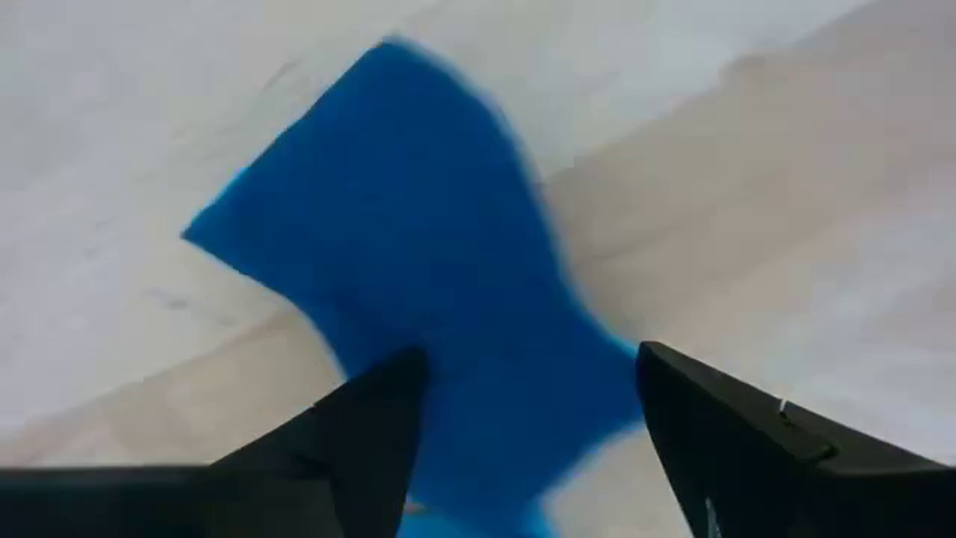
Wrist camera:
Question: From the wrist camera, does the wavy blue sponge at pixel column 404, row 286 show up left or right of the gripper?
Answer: Left.

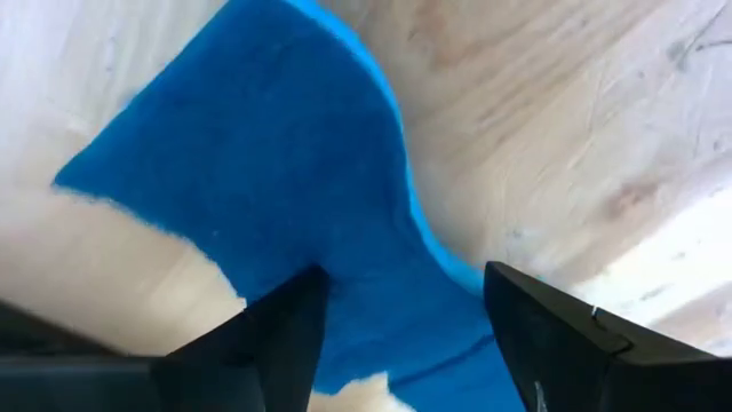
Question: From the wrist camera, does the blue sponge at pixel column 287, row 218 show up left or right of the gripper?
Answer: Left.

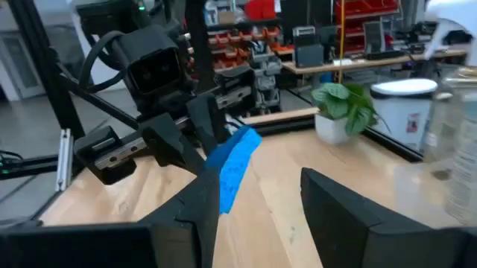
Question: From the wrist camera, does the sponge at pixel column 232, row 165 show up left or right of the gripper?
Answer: Left.

